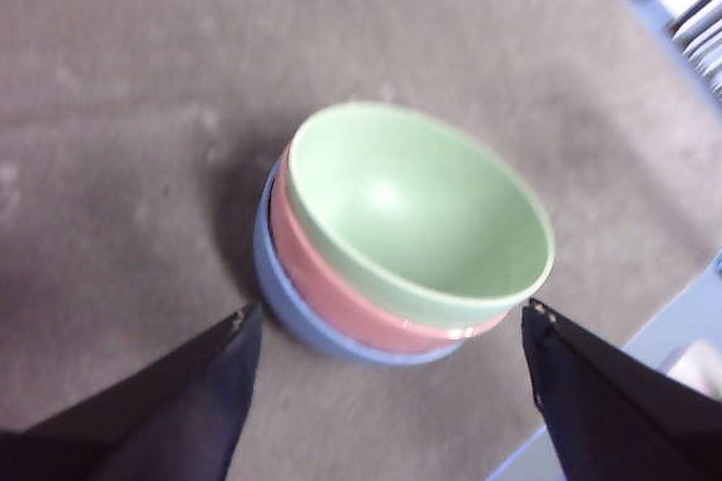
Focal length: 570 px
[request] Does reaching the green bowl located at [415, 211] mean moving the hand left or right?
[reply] Right
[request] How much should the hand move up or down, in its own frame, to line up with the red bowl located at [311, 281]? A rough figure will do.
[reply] Down: 5 cm
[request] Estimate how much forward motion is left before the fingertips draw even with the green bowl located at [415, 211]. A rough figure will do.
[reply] 24 cm
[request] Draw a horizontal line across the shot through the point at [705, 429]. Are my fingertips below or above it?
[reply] Above
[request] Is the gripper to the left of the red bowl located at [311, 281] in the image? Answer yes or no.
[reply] No
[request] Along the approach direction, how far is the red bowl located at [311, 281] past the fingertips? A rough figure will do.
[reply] 12 cm
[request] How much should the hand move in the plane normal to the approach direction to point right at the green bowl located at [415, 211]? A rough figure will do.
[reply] Right: 2 cm / down: 7 cm
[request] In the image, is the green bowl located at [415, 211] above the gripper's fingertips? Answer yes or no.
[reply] Yes
